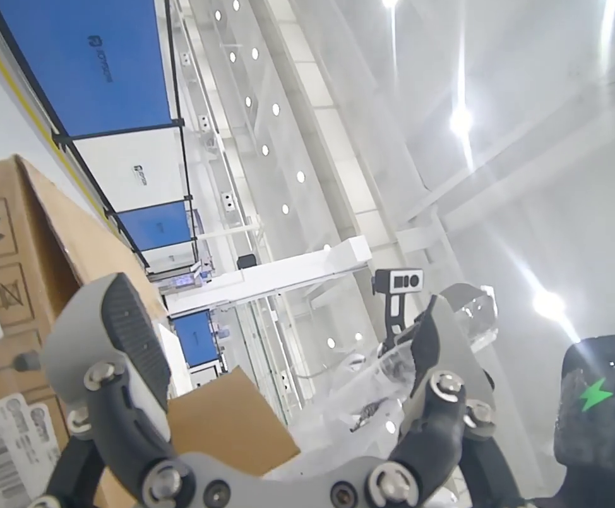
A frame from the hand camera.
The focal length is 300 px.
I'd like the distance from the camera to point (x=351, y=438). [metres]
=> 0.452 m.
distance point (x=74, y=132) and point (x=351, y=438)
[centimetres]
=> 327.7 cm.
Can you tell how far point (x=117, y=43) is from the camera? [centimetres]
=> 206.0 cm.
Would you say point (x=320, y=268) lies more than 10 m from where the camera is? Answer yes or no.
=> No.
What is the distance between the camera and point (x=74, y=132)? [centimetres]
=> 253.1 cm.
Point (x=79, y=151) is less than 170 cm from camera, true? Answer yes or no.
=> No.
